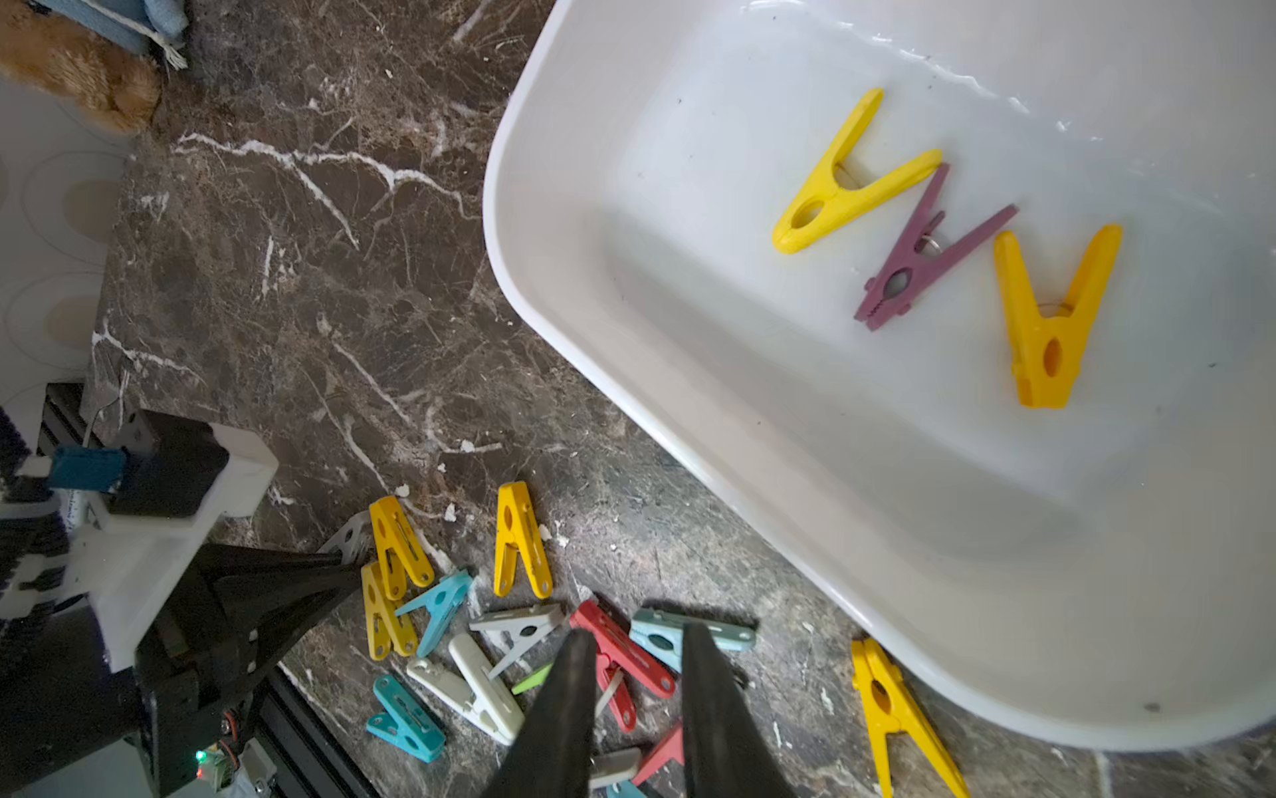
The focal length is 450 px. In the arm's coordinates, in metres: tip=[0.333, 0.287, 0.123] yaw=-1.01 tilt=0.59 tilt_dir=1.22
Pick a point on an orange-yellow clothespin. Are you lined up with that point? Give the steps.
Orange-yellow clothespin: at (892, 713)
Where the gripper would land: (733, 519)
Offset right in the image ≈ 0.061 m
Offset up in the image ≈ -0.059 m
Image right, in the arm's axes = (cos(yaw), sin(yaw)) = (cos(-1.01), sin(-1.01)) = (0.532, -0.847)
Image up, in the arm's axes = (-sin(yaw), cos(yaw)) = (0.847, 0.532)
Move = offset right * image right + offset up * image up = 0.061 * (0.532, -0.847) + (-0.059) * (0.847, 0.532) = (-0.018, -0.083) m
Target = tip + move = (0.333, 0.287) + (-0.018, -0.083) = (0.315, 0.204) m
Distance to move = sqrt((-0.018)^2 + (-0.083)^2) = 0.085 m
Lined up (within 0.02 m)? 0.085 >= 0.02, so no
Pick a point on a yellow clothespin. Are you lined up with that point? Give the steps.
Yellow clothespin: at (1047, 342)
Where the gripper would land: (733, 519)
Offset right in the image ≈ 0.103 m
Offset up in the image ≈ 0.068 m
Image right, in the arm's axes = (cos(yaw), sin(yaw)) = (cos(-1.01), sin(-1.01)) = (0.532, -0.847)
Image up, in the arm's axes = (-sin(yaw), cos(yaw)) = (0.847, 0.532)
Move = offset right * image right + offset up * image up = 0.103 * (0.532, -0.847) + 0.068 * (0.847, 0.532) = (0.112, -0.051) m
Target = tip + move = (0.333, 0.287) + (0.112, -0.051) = (0.445, 0.236) m
Distance to move = sqrt(0.112^2 + (-0.051)^2) = 0.123 m
Lined up (within 0.02 m)? 0.123 >= 0.02, so no
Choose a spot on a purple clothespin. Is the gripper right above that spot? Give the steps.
Purple clothespin: at (910, 270)
Where the gripper would land: (733, 519)
Offset right in the image ≈ 0.064 m
Offset up in the image ≈ 0.092 m
Image right, in the arm's axes = (cos(yaw), sin(yaw)) = (cos(-1.01), sin(-1.01)) = (0.532, -0.847)
Image up, in the arm's axes = (-sin(yaw), cos(yaw)) = (0.847, 0.532)
Move = offset right * image right + offset up * image up = 0.064 * (0.532, -0.847) + 0.092 * (0.847, 0.532) = (0.112, -0.005) m
Target = tip + move = (0.333, 0.287) + (0.112, -0.005) = (0.445, 0.282) m
Distance to move = sqrt(0.112^2 + (-0.005)^2) = 0.112 m
Lined up (within 0.02 m)? 0.112 >= 0.02, so no
